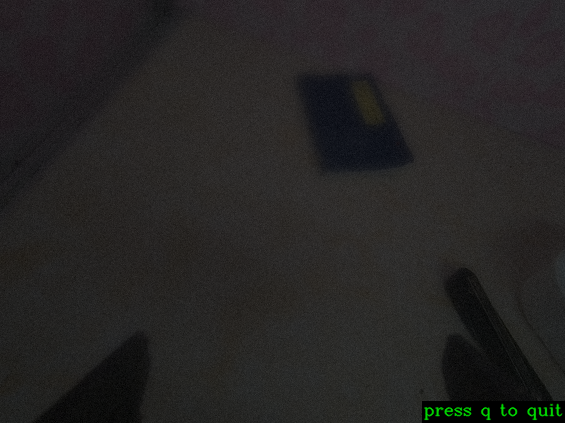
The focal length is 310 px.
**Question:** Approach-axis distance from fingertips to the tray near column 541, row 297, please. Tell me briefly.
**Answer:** Approximately 6.8 in.

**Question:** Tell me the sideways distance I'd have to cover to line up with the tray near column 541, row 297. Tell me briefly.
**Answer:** Looks like 10.5 in to the right.

